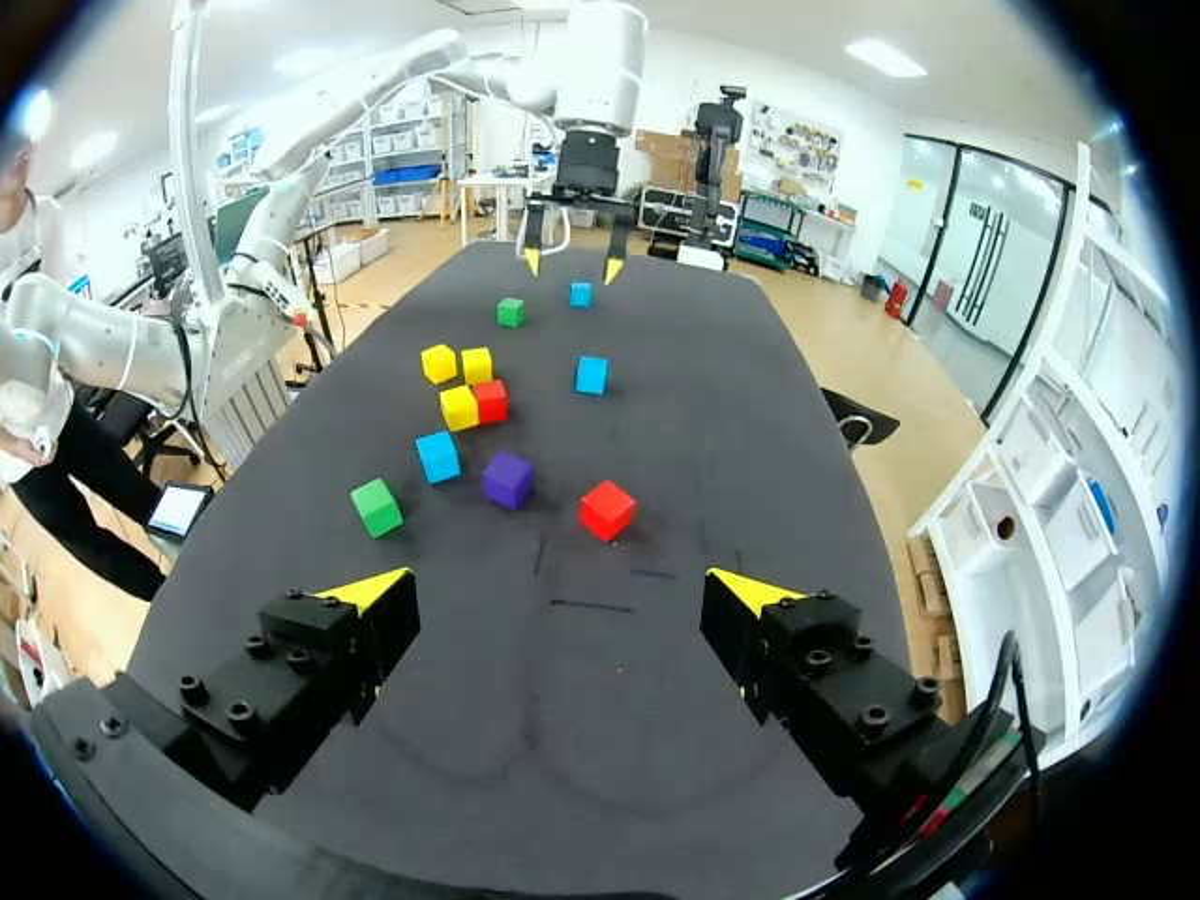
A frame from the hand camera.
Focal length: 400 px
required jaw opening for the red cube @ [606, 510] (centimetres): 4.0
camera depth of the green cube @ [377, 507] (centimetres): 27.0
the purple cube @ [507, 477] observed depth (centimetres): 30.5
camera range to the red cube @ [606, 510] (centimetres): 29.0
